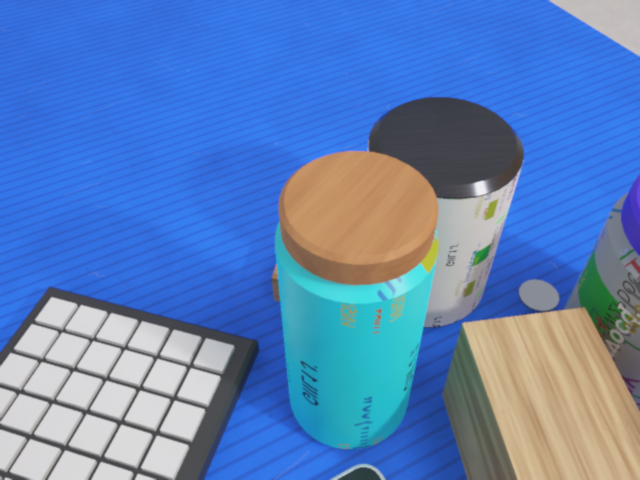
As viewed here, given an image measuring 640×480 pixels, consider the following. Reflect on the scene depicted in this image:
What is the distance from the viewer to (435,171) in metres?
0.281

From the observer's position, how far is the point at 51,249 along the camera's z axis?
398mm

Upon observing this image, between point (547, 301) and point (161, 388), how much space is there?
22.3 centimetres

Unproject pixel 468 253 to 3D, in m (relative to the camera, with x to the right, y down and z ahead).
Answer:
(0.073, 0.007, 0.306)

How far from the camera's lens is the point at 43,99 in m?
0.507

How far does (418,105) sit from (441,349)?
13.4 centimetres

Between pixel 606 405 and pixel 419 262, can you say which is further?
pixel 606 405

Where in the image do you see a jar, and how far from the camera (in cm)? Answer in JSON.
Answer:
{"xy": [354, 291], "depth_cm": 21.3}

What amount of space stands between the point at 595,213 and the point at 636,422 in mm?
200

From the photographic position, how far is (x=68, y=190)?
0.435m

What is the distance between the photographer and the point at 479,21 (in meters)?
0.583

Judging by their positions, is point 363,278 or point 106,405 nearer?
point 363,278

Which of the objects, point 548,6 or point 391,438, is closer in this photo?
point 391,438

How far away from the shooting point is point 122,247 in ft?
1.309

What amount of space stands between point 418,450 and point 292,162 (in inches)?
8.93

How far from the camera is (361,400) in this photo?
26.5 centimetres

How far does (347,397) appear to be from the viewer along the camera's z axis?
0.863 feet

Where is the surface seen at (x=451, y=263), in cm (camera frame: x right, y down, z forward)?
(6.5, 1.2, 30.9)
